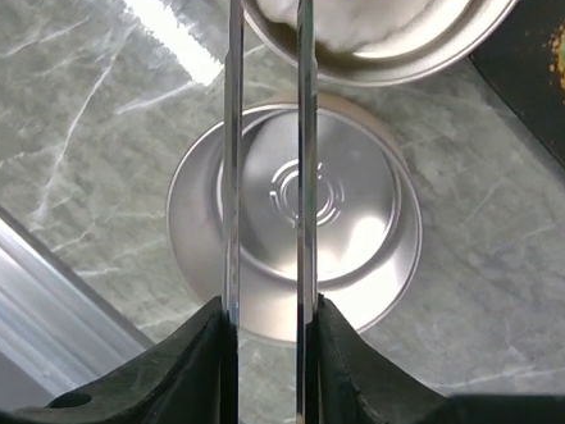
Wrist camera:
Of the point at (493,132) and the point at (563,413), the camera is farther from the point at (493,132).
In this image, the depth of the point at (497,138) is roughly 25.6 cm.
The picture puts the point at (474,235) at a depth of 27.4 cm.
